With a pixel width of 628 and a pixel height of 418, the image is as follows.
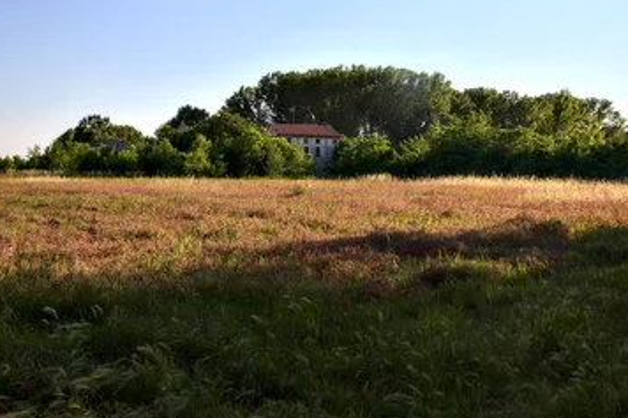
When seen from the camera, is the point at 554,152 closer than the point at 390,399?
No

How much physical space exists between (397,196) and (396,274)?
13.9 metres

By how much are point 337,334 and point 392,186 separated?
25.3 metres

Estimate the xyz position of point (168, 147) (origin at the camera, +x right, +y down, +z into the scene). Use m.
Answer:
(-12.28, -5.27, 49.28)

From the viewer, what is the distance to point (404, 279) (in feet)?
25.0

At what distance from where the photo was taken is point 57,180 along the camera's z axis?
38.5 m

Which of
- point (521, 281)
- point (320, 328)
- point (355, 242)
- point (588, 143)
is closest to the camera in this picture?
point (320, 328)

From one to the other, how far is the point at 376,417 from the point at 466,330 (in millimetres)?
1816

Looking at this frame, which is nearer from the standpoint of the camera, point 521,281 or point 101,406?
point 101,406

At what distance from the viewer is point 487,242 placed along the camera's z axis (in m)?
11.0

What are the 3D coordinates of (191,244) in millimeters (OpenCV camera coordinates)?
(-2081, 581, 10048)

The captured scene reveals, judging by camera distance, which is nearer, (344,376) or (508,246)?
(344,376)

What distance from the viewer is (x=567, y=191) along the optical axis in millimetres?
23485

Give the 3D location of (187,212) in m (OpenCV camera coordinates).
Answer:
(-3.32, 0.07, 15.49)

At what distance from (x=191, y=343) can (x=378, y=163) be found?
2032 inches

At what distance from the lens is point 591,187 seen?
24910 mm

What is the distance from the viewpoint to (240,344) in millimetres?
4974

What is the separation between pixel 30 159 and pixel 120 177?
82.2 ft

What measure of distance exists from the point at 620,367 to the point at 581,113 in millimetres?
75799

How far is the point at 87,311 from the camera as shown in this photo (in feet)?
19.9

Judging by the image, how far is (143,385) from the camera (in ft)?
14.1

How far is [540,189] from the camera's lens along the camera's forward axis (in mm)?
24285

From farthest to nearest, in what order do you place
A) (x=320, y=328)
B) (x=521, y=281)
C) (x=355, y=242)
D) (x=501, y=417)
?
(x=355, y=242)
(x=521, y=281)
(x=320, y=328)
(x=501, y=417)
